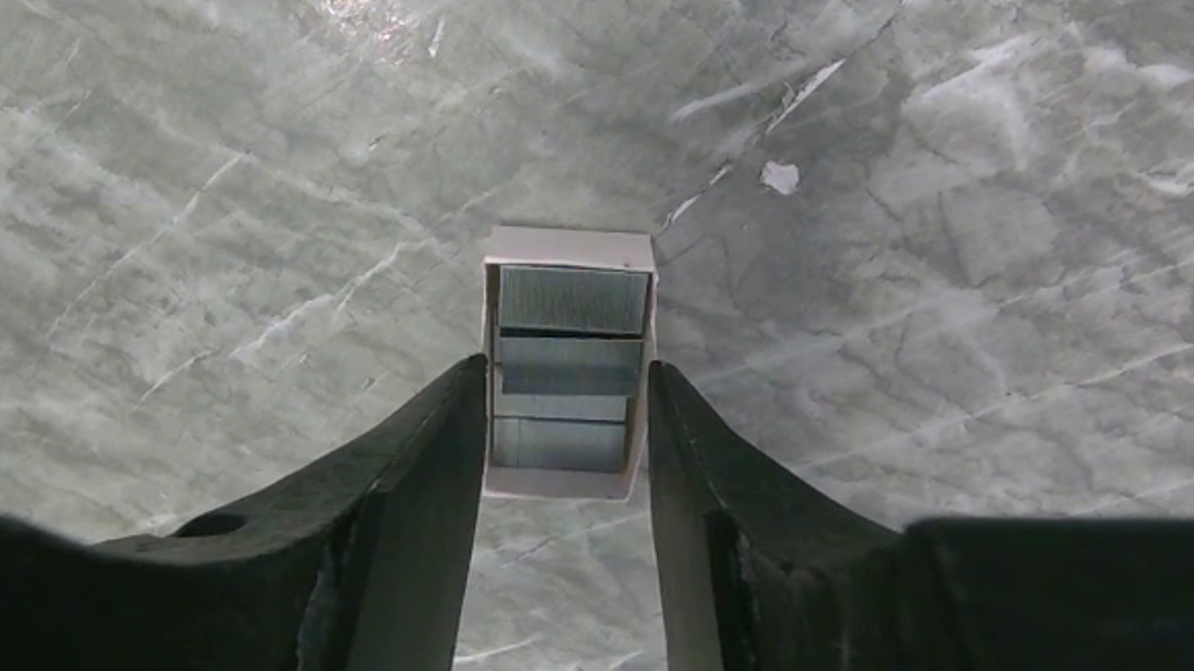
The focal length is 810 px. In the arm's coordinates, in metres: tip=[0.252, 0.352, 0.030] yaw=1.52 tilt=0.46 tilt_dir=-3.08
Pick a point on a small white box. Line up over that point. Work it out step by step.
Small white box: at (598, 342)
Spot straight below the gripper: (563, 374)
Offset right in the image ≈ 0.007 m
Offset up in the image ≈ 0.006 m
Image right, in the arm's axes = (cos(yaw), sin(yaw)) = (cos(1.52), sin(1.52)) = (0.051, 0.999)
Image up, in the arm's axes = (-sin(yaw), cos(yaw)) = (-0.999, 0.051)
Move = offset right · image right + offset up · image up = 0.007 · (0.051, 0.999) + 0.006 · (-0.999, 0.051) = (-0.006, 0.007) m
New position = tip + move = (0.252, 0.352) + (-0.006, 0.007) = (0.246, 0.359) m
Length of the move = √((-0.006)² + 0.007²) = 0.009 m
Lined up before moving (within 0.02 m)? 0.009 < 0.02, so yes
